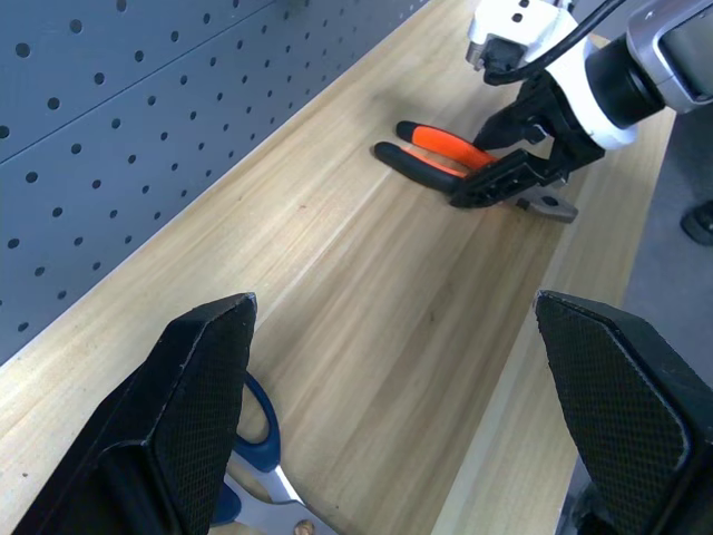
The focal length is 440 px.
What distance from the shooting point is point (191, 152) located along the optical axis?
0.29 meters

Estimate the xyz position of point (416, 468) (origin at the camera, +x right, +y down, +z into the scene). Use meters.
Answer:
(0.032, 0.106, 0.231)

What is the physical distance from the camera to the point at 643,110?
23.9cm

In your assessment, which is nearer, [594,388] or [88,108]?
[594,388]

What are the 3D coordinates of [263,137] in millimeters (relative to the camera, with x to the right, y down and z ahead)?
(-74, -105, 352)

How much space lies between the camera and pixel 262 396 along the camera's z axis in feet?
0.80

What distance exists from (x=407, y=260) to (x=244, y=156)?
152mm

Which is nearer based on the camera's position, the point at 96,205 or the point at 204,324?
the point at 204,324

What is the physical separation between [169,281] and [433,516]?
0.669 feet

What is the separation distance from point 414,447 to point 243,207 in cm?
19.6

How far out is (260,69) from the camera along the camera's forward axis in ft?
1.01

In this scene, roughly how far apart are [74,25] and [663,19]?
0.28 meters

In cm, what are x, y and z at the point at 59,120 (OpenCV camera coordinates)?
(-13.8, -6.9, 20.2)

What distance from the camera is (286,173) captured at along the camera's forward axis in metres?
0.34

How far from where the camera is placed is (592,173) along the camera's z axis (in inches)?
14.52

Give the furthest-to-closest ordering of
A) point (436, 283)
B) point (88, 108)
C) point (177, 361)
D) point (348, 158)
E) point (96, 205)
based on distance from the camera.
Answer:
point (348, 158) > point (436, 283) > point (96, 205) > point (88, 108) > point (177, 361)

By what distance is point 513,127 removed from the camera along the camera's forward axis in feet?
0.98

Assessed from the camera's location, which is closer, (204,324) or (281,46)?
(204,324)

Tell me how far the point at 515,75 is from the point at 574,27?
3.7 cm

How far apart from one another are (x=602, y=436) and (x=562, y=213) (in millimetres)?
280

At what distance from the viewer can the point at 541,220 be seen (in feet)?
1.09

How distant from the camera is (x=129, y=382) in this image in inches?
2.64

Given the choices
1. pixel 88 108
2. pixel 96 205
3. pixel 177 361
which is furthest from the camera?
pixel 96 205
